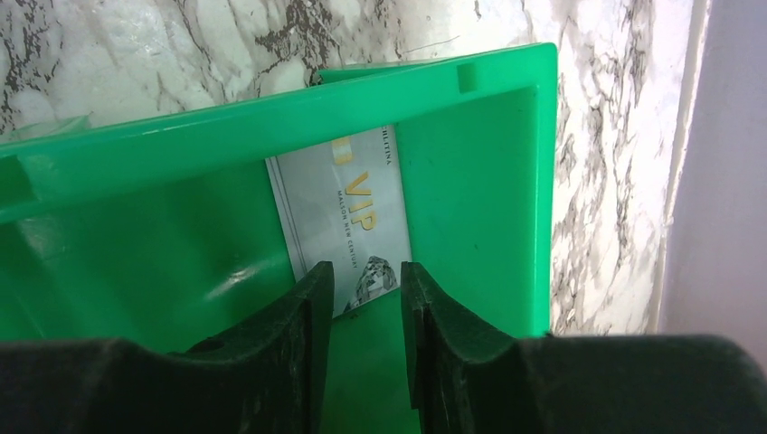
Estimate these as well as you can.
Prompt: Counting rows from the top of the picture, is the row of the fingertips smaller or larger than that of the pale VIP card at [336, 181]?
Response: Larger

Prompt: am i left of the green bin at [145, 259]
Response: No

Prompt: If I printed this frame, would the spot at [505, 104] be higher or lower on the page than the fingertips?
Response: Higher

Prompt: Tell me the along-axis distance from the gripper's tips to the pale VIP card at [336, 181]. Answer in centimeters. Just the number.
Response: 3.7

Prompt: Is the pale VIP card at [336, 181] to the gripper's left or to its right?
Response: left

